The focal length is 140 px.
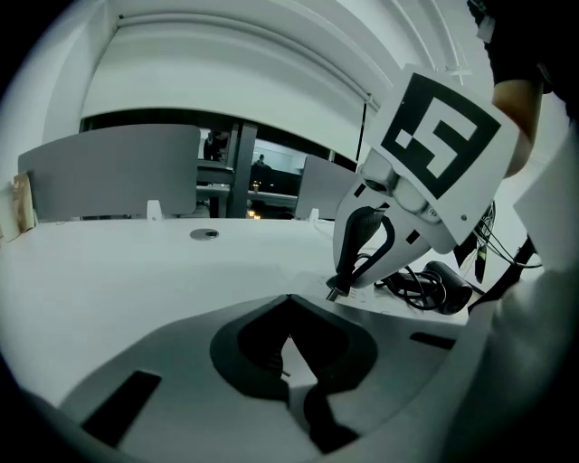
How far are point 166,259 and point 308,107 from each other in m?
0.94

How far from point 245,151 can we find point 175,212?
1.544 feet

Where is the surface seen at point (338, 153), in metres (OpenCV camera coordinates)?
(0.351, -0.539, 0.855)

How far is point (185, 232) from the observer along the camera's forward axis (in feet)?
0.89

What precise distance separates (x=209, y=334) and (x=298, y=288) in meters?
0.16

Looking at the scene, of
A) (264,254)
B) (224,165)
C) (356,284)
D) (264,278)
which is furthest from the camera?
(224,165)

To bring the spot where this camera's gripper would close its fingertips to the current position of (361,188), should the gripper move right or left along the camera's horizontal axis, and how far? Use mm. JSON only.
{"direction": "right", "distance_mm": 66}

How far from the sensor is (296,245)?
0.33 m

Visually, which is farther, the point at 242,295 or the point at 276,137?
the point at 276,137

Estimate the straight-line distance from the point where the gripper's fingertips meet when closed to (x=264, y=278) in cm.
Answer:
10.5

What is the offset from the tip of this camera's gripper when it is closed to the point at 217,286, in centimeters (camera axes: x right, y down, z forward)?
(-10.5, 2.4, 5.5)

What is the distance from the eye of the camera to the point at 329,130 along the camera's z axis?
0.75 metres

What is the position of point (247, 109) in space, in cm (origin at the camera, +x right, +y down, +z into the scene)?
(-19.6, -56.9, 50.8)

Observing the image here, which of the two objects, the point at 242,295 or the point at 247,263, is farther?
the point at 247,263

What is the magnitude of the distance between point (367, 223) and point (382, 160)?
8.8 centimetres

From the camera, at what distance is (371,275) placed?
125 mm

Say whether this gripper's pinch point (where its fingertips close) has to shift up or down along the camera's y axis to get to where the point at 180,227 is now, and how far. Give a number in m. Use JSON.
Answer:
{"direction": "up", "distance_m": 0.059}

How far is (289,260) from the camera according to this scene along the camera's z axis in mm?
264

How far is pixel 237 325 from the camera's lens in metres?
0.05

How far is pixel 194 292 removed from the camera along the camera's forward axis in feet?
0.47

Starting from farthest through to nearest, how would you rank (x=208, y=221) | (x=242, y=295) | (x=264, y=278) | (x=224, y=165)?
(x=224, y=165)
(x=208, y=221)
(x=264, y=278)
(x=242, y=295)

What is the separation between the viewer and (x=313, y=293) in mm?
190

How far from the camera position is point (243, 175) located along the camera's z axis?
0.66 m

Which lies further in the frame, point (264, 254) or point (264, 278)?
point (264, 254)

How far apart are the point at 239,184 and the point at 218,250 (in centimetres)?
51.4

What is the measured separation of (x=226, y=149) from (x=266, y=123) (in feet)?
0.80

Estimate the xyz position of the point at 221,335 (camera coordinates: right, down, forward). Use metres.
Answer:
(-0.029, 0.046, 0.047)
